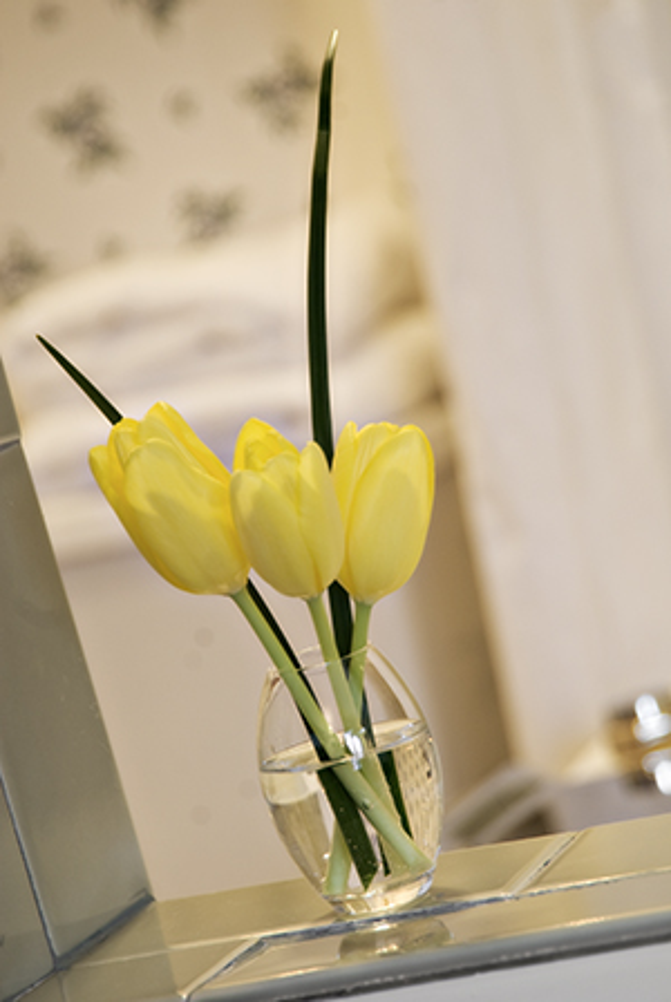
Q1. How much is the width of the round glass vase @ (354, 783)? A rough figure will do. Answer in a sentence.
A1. To fit around the round glass vase @ (354, 783), the fingers should spread 0.06 m.

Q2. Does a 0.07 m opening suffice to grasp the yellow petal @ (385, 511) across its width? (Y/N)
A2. Y.

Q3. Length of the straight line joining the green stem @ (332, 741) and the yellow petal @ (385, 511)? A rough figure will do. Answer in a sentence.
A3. The Euclidean distance from the green stem @ (332, 741) to the yellow petal @ (385, 511) measures 0.08 m.

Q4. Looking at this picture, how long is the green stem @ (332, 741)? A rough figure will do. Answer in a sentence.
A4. From one end to the other, the green stem @ (332, 741) is roughly 0.11 m.

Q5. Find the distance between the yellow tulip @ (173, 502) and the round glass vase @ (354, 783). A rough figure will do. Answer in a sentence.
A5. Going straight from the yellow tulip @ (173, 502) to the round glass vase @ (354, 783) covers 0.11 m.

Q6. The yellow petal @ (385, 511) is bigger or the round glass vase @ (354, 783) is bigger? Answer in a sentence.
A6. When sizing up the yellow petal @ (385, 511) and the round glass vase @ (354, 783), the larger one is the round glass vase.

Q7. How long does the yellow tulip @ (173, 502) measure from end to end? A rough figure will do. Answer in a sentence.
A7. From one end to the other, the yellow tulip @ (173, 502) is roughly 0.07 m.

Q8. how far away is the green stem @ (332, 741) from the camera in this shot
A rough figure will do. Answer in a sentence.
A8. The green stem @ (332, 741) appears at a camera distance of 0.59 m.

